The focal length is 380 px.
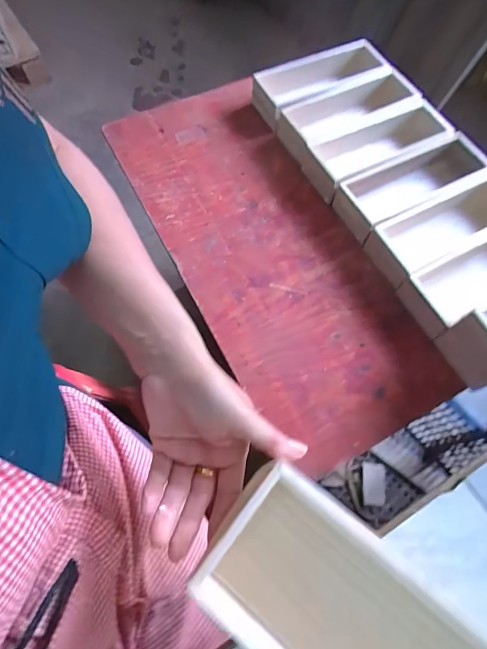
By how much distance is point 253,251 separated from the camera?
0.701m

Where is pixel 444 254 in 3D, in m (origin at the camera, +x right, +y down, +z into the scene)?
(0.344, -0.119, 0.658)

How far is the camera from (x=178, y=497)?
304 mm

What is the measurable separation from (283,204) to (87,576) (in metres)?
0.661

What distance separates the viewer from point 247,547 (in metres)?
0.296

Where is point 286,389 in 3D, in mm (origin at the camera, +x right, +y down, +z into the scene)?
(69, 104, 616)

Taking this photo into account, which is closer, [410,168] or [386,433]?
[386,433]

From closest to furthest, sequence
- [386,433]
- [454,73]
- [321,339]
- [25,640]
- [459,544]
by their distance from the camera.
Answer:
[25,640], [459,544], [386,433], [321,339], [454,73]

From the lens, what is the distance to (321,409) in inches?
23.45

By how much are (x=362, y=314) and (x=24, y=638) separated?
58.1 cm

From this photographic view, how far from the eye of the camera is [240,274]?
2.234ft

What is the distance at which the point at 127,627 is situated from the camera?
0.348 metres

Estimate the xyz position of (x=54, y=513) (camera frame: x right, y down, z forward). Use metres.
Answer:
(-0.089, 0.089, 0.182)

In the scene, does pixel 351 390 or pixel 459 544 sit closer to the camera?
pixel 459 544

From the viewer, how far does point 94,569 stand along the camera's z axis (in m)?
0.314

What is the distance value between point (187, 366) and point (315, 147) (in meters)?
0.631

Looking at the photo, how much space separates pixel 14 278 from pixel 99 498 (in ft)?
0.738

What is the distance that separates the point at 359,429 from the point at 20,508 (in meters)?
0.489

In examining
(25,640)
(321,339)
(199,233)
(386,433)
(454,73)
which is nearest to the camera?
(25,640)

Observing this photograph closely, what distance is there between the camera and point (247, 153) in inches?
31.86

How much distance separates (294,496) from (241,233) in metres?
0.510

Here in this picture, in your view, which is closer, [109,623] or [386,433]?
[109,623]

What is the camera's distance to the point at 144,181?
29.71 inches
